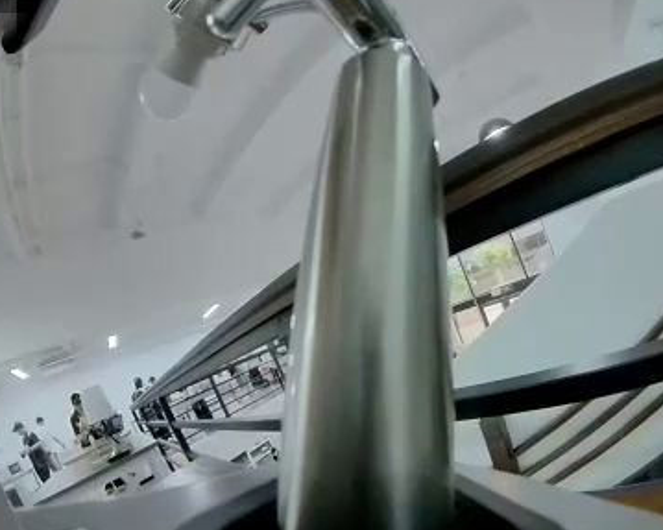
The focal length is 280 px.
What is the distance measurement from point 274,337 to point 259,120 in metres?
3.61

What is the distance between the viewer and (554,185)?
16.8 centimetres

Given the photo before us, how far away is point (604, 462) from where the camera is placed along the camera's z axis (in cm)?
83.7

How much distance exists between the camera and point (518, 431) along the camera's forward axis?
1306 millimetres

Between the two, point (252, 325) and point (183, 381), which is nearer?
point (252, 325)

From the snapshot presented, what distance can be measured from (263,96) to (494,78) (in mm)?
2905

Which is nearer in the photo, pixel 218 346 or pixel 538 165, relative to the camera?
pixel 538 165

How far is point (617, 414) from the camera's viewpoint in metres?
0.91

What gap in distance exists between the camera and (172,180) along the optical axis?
11.639 feet

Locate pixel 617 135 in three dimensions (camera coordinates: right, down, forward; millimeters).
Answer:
(187, -103, 129)

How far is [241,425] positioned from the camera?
25.60 inches

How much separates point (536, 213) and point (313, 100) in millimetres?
3799

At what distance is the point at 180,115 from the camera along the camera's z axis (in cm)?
284.6

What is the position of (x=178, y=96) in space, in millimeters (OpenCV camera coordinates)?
(-1575, -1728, 2643)

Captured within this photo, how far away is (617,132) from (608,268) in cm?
159.6

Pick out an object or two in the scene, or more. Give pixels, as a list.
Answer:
- lamp [381,316]

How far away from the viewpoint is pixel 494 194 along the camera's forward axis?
0.20m

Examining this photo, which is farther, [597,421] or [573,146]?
[597,421]
